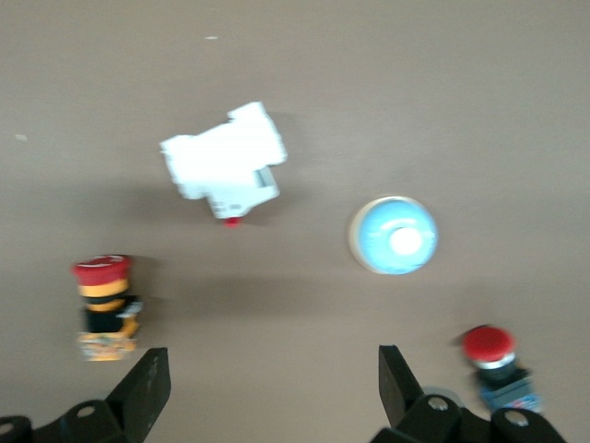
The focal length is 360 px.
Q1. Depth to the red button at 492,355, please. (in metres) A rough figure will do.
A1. Maybe 0.28 m.

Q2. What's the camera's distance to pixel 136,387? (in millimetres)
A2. Estimated at 119 mm.

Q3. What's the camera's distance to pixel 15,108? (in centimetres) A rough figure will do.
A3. The depth is 27 cm.

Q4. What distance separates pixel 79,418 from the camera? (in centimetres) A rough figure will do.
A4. Around 10 cm.

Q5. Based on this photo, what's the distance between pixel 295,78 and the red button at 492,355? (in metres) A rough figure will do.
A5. Close to 0.27 m.

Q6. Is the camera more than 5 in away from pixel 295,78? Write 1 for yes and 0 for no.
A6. 1

